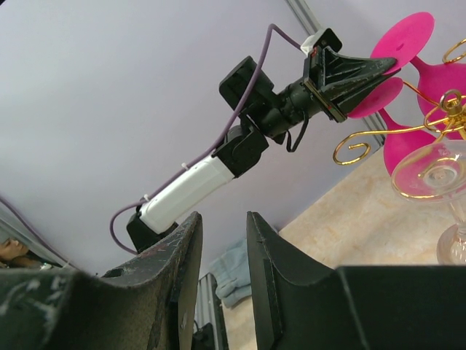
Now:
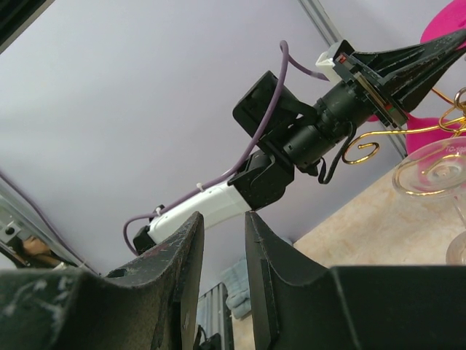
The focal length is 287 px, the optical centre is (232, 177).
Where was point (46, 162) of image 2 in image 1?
[20, 161]
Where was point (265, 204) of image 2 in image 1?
moved
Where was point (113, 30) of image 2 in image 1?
[87, 20]
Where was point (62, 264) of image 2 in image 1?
[46, 264]
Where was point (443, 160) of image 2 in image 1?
[438, 163]
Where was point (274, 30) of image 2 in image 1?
[255, 21]
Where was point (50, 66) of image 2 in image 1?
[18, 58]
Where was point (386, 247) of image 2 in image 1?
[368, 232]
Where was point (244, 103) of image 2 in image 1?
moved
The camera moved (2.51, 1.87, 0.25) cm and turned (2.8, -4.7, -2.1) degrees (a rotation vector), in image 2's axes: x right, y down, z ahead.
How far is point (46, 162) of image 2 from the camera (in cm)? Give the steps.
Same point in image 1: (20, 161)
Lens distortion: small
Without the rotation = (20, 161) rotated by (-2.8, 4.7, 2.1) degrees = (55, 169)
Shift in x = 55 - 46 = 9 px, too small to triangulate
Estimated depth: about 83.4 cm
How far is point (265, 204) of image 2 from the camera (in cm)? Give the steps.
Same point in image 1: it moved, so can't triangulate
Estimated depth: about 40.4 cm
